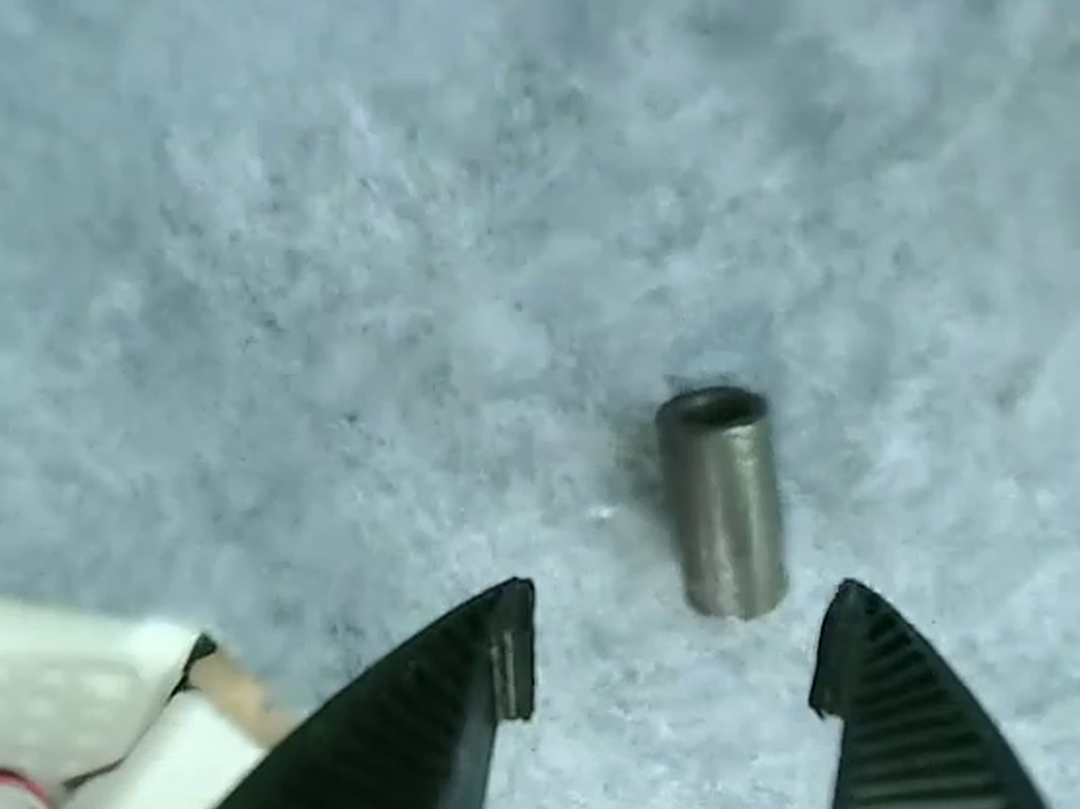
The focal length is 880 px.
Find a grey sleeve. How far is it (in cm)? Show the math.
Pixel: (724, 498)
Edge pixels: (708, 386), (737, 616)
Span in pixels = √((737 − 708)² + (616 − 386)²) = 232 px
Real span ≈ 3.7 cm
Depth = focal length × real span / span in pixels = 880 × 3.7 / 232 = 14.0 cm
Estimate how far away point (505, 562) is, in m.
0.159
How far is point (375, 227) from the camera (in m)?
0.134
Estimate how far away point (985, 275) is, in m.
0.130
